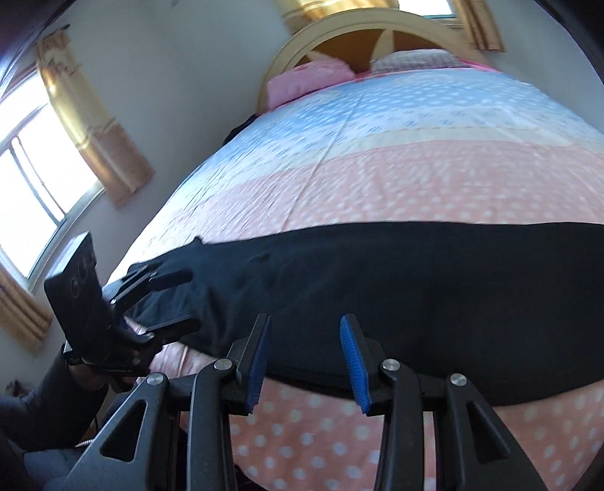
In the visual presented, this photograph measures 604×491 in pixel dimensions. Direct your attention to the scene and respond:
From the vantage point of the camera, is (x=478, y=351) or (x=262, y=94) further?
(x=262, y=94)

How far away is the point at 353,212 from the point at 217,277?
0.179 metres

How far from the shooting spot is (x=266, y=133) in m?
0.821

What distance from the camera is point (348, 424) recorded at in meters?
0.121

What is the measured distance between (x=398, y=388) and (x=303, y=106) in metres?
1.160

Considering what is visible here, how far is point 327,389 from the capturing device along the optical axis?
140 mm

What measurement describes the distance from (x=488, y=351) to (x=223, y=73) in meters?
2.422

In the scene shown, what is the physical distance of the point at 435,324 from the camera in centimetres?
12.7

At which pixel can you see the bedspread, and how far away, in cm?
[378, 170], 29.4 cm

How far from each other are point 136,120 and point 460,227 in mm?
2078

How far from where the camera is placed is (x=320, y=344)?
15.9 cm

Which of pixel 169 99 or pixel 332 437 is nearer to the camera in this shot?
pixel 332 437

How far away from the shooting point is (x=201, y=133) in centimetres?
178.5

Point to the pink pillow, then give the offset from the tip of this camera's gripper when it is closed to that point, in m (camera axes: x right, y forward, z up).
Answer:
(302, 81), offset (-0.015, 0.984, 1.123)

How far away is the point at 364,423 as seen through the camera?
0.117 m

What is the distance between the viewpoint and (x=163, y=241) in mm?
510

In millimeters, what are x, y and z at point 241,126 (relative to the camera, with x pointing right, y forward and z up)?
(-523, 1654, 1107)

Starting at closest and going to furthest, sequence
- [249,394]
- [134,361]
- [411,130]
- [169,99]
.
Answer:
[249,394] → [134,361] → [411,130] → [169,99]

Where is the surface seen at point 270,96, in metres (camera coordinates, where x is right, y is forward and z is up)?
(-0.232, 1.265, 1.090)
